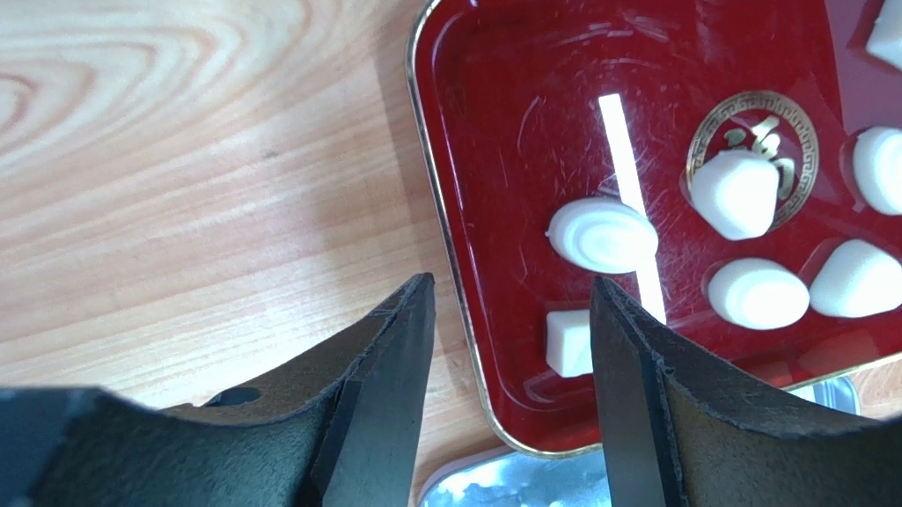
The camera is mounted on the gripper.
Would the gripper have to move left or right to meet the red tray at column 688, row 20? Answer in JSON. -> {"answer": "right"}
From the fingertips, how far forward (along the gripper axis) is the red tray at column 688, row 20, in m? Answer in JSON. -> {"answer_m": 0.103}
